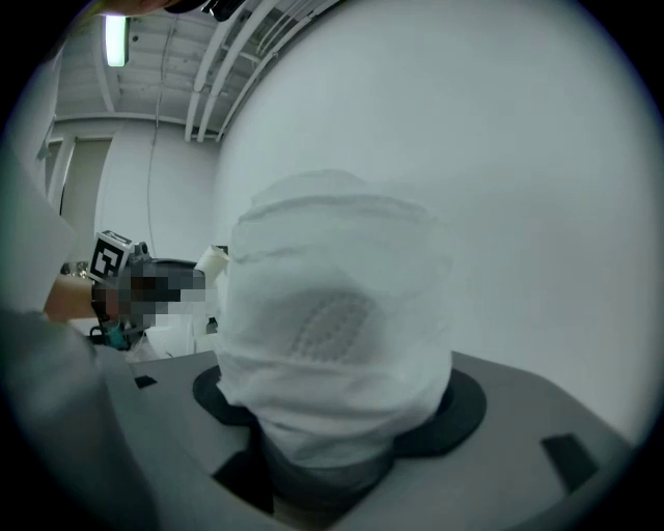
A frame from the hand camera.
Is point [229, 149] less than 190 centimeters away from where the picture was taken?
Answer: Yes.
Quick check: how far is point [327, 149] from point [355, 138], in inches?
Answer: Around 3.3 inches.
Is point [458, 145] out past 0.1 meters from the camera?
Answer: Yes.
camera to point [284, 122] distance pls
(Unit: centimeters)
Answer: Around 47.6 centimeters.
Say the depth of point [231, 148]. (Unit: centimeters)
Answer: Around 105.9 centimeters.
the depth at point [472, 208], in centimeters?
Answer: Around 16.8 centimeters.
